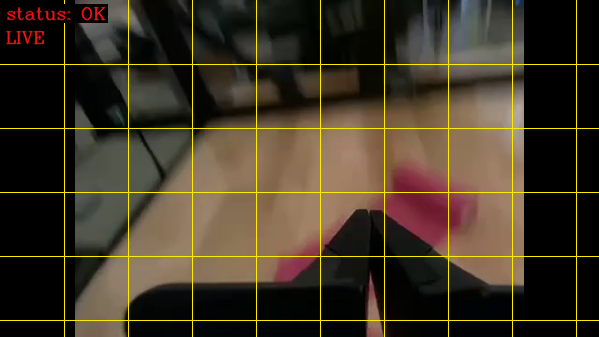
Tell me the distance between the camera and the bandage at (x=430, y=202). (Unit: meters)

0.349 m

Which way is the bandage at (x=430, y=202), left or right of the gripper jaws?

Right

